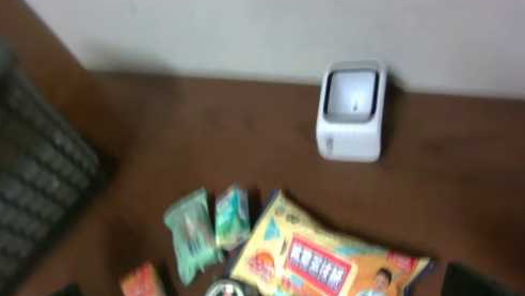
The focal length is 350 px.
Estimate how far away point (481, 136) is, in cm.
47.0
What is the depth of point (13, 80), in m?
0.459
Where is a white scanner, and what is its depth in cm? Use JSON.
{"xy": [355, 79], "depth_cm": 48.5}
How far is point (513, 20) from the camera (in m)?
0.407
